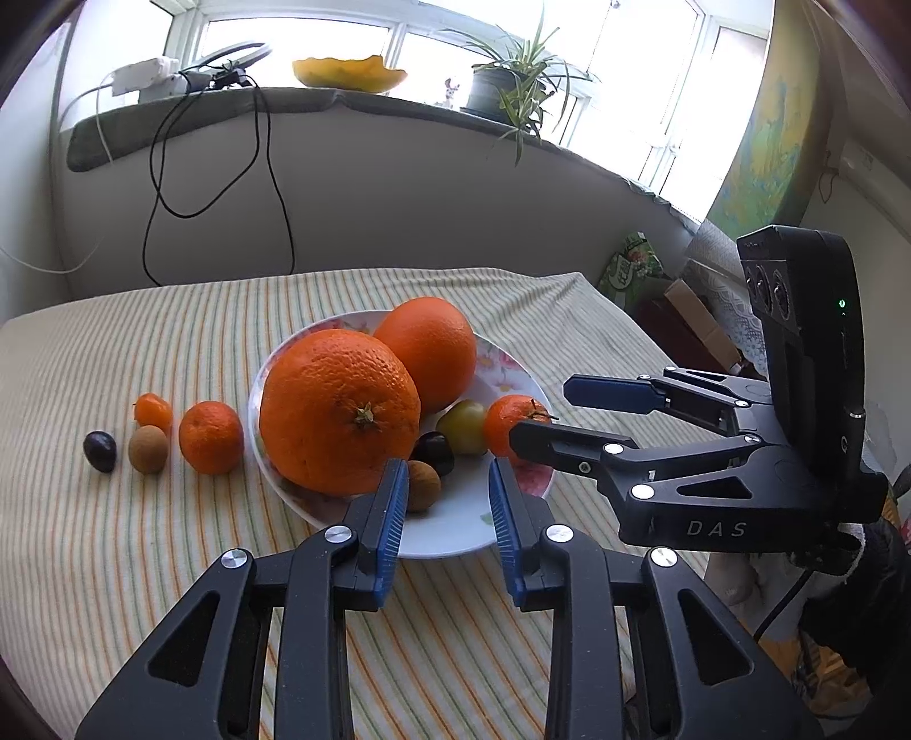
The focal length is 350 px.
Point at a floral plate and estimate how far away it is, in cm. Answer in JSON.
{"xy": [456, 530], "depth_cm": 14.7}
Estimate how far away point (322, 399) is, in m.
0.119
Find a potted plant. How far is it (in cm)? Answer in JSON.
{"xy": [507, 91], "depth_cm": 38.4}
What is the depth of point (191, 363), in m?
0.198
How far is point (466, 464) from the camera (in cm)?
19.1
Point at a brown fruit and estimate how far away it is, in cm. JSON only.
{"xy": [425, 484], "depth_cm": 15.6}
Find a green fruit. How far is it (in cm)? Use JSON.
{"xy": [463, 426], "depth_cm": 18.9}
